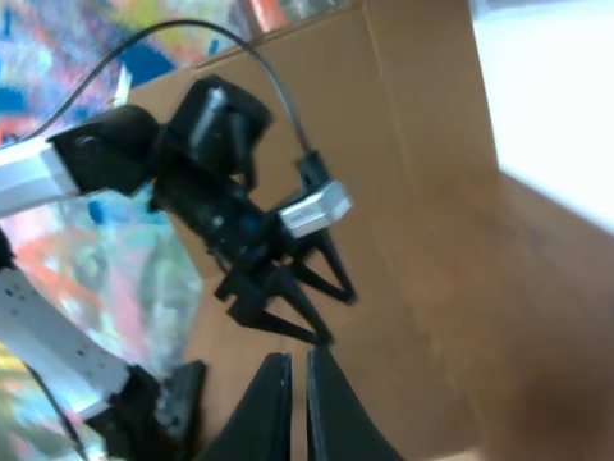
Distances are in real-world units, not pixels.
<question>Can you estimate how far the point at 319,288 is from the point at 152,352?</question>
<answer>It comes to 984 millimetres.</answer>
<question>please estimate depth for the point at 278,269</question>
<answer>Depth: 329 millimetres.</answer>
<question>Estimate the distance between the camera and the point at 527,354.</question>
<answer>I'd say 551 millimetres.</answer>
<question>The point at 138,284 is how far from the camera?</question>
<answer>Looks like 1132 millimetres.</answer>
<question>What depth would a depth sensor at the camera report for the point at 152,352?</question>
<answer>1215 millimetres.</answer>
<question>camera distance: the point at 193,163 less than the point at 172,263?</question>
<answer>yes</answer>
